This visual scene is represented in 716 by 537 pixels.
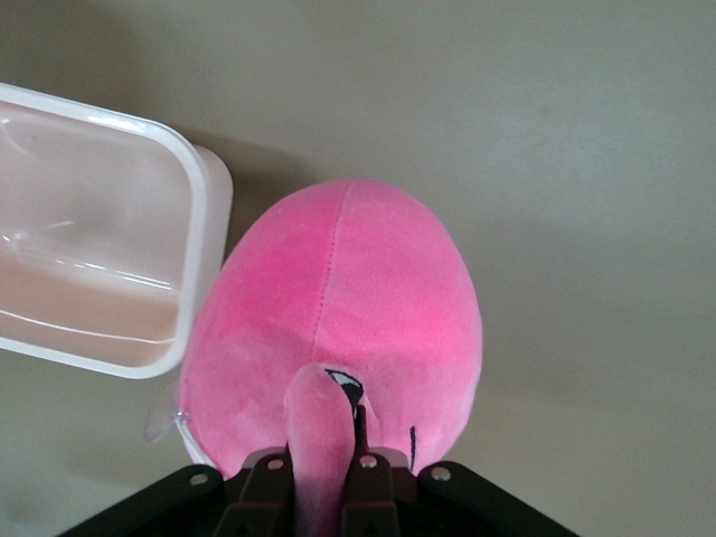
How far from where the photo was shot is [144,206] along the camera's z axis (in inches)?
19.72

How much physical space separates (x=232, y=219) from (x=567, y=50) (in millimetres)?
398

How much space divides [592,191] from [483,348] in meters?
0.215

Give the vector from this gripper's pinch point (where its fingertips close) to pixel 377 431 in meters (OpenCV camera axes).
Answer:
(0.017, -0.003, -0.011)

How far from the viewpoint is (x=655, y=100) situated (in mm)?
437

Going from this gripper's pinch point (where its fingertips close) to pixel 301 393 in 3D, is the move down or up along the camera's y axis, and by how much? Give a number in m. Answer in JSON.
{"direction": "up", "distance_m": 0.023}

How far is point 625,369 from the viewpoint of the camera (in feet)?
1.705

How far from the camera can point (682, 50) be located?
42.4 cm

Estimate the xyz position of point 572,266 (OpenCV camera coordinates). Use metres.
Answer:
(0.240, -0.004, 0.490)

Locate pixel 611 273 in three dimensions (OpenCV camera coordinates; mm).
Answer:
(285, 4, 489)

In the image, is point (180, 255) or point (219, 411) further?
point (180, 255)

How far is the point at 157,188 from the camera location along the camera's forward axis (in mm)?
493

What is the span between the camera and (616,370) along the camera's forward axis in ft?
1.709

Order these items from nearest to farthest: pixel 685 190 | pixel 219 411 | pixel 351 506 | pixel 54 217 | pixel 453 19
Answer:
pixel 351 506 → pixel 219 411 → pixel 453 19 → pixel 685 190 → pixel 54 217

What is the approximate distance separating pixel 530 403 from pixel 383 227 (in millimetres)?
446

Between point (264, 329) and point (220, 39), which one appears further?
point (220, 39)

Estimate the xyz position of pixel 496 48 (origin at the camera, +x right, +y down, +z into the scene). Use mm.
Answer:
(137, -224, 435)

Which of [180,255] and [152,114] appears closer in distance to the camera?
[152,114]

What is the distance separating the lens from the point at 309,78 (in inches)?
17.92

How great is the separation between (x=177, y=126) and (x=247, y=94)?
0.088 meters

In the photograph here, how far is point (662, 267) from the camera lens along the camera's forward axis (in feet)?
1.585

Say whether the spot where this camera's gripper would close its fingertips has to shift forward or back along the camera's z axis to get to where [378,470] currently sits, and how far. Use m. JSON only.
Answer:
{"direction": "back", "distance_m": 0.050}

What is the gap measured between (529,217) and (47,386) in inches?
25.92

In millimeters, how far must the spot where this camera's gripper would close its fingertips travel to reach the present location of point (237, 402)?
38

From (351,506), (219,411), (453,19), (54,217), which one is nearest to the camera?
(351,506)

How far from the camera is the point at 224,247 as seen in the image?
0.499 meters

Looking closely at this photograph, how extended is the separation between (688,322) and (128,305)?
26.08 inches
